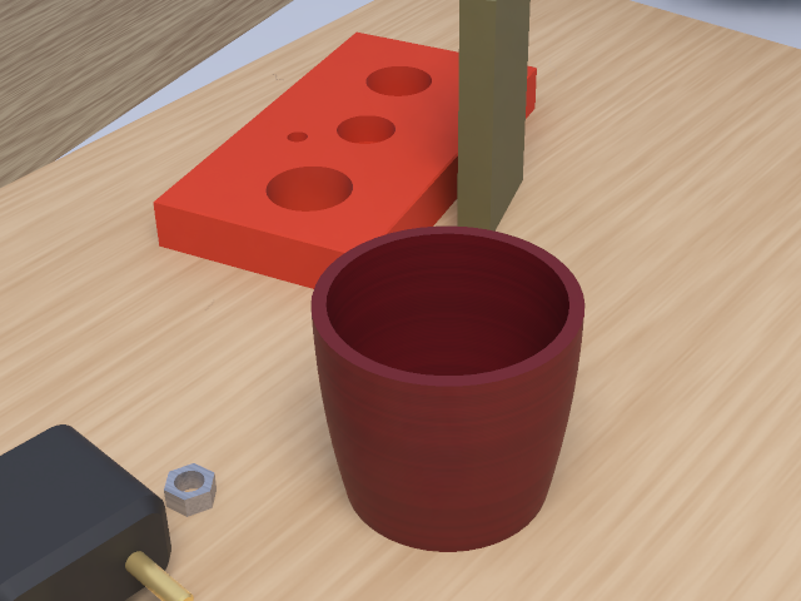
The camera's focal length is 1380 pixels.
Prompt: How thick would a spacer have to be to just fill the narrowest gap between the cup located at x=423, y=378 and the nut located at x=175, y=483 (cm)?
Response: 2.6cm

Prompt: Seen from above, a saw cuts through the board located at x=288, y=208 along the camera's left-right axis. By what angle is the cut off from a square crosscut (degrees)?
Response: 27°

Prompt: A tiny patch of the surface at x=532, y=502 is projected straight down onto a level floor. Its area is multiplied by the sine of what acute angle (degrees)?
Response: 10°

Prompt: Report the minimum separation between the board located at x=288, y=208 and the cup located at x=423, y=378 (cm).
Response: 4.2cm

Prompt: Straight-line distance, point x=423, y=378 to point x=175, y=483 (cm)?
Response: 7.0cm

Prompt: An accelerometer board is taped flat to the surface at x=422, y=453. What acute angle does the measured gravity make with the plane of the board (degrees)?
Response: 4°

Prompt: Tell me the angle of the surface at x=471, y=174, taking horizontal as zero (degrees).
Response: 90°

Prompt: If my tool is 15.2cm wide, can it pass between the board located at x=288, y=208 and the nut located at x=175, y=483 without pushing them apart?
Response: No

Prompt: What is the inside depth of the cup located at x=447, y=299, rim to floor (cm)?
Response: 4.3cm

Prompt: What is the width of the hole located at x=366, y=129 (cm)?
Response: 1.7cm

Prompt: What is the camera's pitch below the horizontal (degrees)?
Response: 36°

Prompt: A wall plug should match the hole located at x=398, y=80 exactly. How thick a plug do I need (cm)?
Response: 2.0cm

